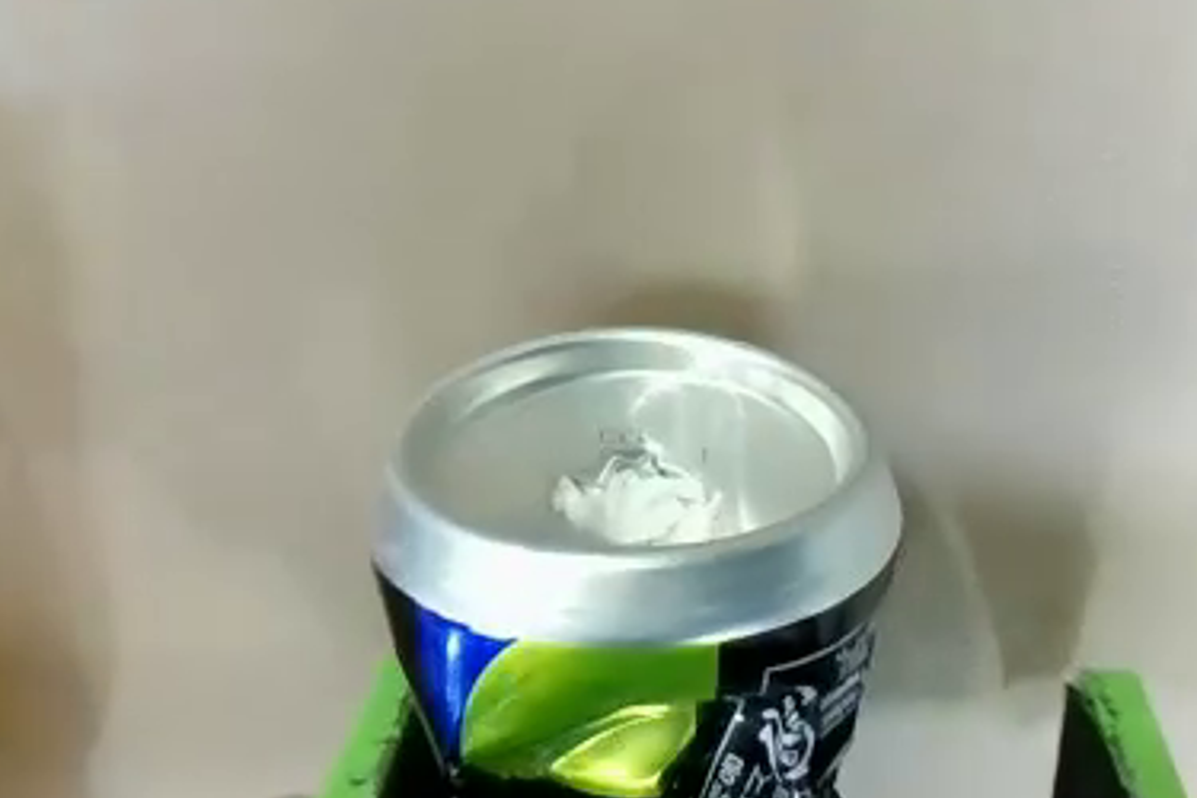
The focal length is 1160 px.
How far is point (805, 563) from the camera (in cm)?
10.0
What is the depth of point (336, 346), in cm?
13.5
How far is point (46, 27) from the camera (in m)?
0.118
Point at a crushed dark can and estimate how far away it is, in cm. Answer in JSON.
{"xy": [646, 521], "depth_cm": 10.7}
